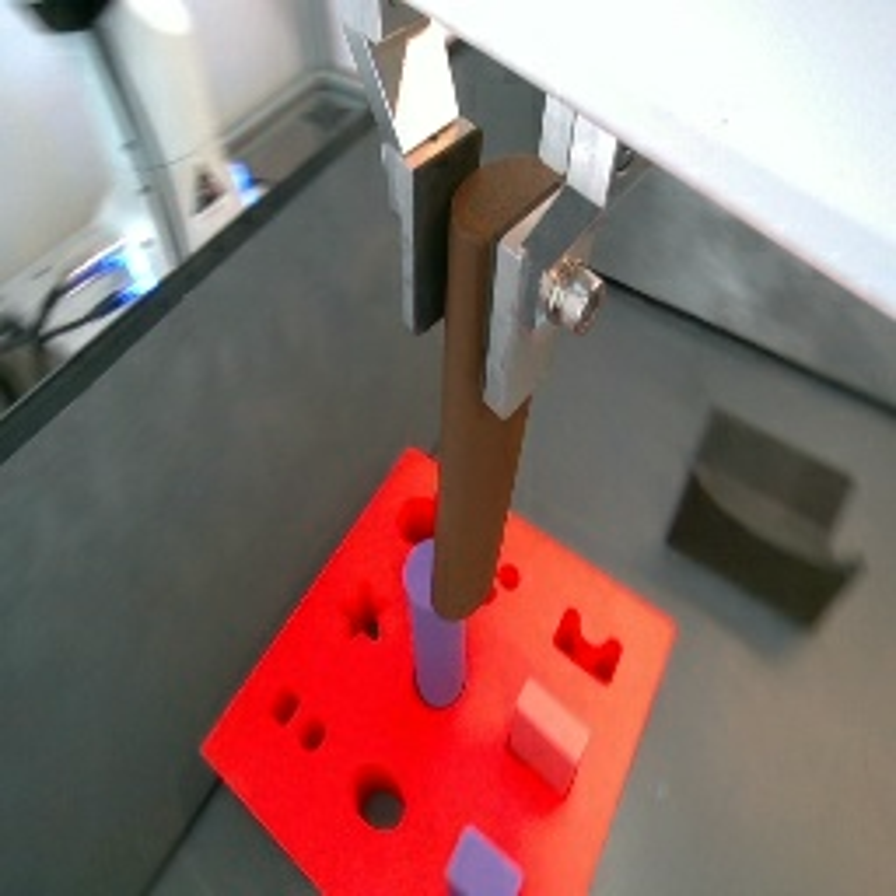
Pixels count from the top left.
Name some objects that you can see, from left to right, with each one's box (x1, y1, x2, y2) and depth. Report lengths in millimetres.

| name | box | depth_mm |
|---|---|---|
| red board with holes | [203, 452, 676, 896] | 350 |
| purple block | [402, 539, 466, 707] | 308 |
| pink rectangular block | [508, 679, 592, 794] | 298 |
| black plastic part | [668, 413, 861, 623] | 475 |

